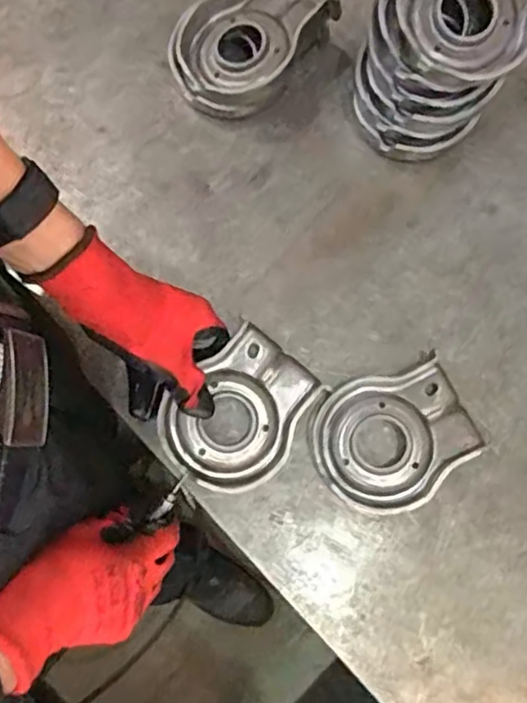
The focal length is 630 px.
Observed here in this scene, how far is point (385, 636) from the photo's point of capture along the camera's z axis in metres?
0.476

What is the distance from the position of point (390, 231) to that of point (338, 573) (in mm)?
286

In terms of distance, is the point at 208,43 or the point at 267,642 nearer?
the point at 208,43

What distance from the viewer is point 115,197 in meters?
0.546

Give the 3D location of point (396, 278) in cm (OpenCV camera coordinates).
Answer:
(11.1, -6.1, 54.1)

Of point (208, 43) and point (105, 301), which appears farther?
point (208, 43)

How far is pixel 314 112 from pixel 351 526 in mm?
371

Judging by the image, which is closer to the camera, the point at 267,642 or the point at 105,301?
the point at 105,301

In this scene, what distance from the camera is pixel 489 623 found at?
482mm

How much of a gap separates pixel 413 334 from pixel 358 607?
222 millimetres

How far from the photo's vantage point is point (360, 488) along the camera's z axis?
48.7 centimetres

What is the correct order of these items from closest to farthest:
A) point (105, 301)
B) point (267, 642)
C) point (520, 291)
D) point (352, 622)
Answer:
point (105, 301) → point (352, 622) → point (520, 291) → point (267, 642)

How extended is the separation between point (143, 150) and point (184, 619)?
915 mm

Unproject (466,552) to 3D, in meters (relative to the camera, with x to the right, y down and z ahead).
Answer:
(0.157, 0.156, 0.492)

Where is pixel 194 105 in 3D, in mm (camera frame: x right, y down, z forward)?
(-62, -218, 572)

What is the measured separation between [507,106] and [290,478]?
1.233ft

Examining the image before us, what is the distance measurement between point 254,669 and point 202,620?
0.133 metres

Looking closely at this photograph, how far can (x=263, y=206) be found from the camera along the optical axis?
553 millimetres

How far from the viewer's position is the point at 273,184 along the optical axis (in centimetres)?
55.7

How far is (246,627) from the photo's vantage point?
1.172 metres

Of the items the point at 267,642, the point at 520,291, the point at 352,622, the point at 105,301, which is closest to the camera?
the point at 105,301

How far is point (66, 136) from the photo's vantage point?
22.09 inches

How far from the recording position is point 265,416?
496 millimetres
